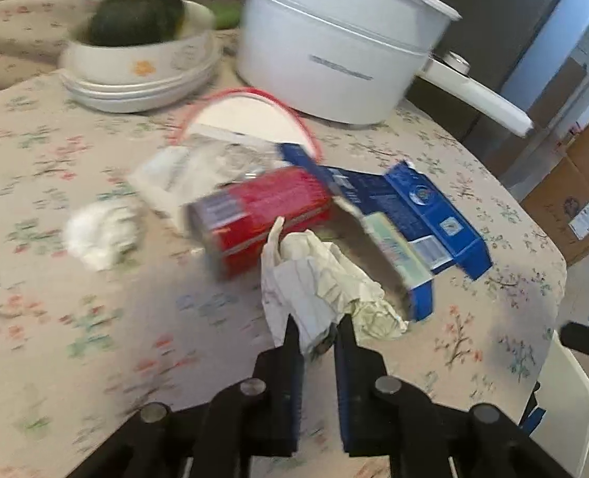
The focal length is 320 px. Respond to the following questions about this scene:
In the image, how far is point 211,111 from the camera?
266mm

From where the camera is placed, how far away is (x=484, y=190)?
374 mm

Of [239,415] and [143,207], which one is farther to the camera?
[143,207]

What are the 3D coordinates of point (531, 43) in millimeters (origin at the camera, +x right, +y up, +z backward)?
(389, 336, -354)

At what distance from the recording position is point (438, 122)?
0.573 meters

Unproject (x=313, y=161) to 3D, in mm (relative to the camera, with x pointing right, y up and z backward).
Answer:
(12, 53, -215)

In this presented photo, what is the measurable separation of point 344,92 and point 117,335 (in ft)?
0.944

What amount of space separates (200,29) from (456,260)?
327mm

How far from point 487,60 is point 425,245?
17.32 inches

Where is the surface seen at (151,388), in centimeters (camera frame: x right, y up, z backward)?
(-7.9, -8.0, -14.9)

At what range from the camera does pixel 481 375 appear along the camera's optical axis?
0.205m

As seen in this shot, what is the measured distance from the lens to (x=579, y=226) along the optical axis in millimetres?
798

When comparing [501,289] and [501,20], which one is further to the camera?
[501,20]

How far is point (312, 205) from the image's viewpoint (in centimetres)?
19.4

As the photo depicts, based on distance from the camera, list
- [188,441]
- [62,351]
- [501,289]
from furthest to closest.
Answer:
[501,289] > [62,351] > [188,441]

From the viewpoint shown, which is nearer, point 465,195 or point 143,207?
point 143,207

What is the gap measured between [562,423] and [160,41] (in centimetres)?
72.1

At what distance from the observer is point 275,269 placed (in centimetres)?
13.2

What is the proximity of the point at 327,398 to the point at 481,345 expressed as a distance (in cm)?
14.3

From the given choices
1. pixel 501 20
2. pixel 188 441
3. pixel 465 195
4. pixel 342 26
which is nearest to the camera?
pixel 188 441

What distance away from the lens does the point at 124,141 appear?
24.3cm

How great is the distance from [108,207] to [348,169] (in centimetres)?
21.7

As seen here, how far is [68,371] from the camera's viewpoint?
0.136 metres
